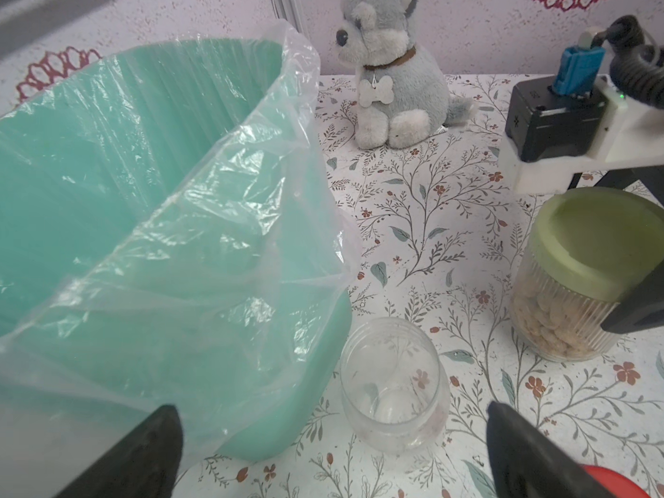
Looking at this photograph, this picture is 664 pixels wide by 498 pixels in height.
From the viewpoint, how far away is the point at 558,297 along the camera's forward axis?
0.22m

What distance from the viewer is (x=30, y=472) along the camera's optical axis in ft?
0.38

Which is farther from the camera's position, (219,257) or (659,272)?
(659,272)

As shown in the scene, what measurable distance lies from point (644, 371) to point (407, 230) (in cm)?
25.3

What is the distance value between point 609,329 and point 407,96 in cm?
36.1

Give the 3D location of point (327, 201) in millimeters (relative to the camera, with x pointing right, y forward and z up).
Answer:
(-3, 188, 26)

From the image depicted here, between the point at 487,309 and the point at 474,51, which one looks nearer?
the point at 487,309

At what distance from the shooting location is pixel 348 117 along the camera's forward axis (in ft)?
1.96

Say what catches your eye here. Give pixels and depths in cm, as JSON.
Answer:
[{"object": "upright jar", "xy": [572, 325], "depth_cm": 22.6}]

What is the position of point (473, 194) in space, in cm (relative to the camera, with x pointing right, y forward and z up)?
(18.8, 41.9, 6.9)

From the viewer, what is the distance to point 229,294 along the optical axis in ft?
0.44

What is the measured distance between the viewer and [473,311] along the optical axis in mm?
331

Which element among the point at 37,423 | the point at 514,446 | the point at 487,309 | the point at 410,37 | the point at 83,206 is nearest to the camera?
the point at 514,446

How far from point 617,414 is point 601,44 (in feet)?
0.86

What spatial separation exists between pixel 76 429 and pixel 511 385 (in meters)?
0.30

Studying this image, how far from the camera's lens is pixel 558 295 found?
8.48 inches

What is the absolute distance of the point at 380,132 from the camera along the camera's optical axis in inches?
19.46

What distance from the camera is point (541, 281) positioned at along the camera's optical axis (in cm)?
22.6
